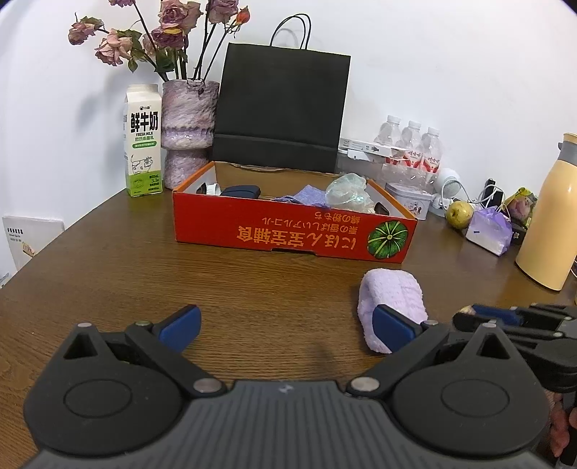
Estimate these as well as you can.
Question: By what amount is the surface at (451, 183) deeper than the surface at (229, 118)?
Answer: The surface at (451, 183) sits 11.3 cm further back.

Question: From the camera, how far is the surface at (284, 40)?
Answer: Its depth is about 50.3 cm.

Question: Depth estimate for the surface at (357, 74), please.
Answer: Around 54.3 cm.

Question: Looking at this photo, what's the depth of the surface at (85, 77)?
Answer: The surface at (85, 77) sits about 47.8 cm away.

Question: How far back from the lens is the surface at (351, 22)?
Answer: Maybe 47.9 cm.

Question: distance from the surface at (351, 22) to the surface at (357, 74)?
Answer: Around 14.4 cm, point to point.

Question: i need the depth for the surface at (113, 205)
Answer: Approximately 43.3 cm.

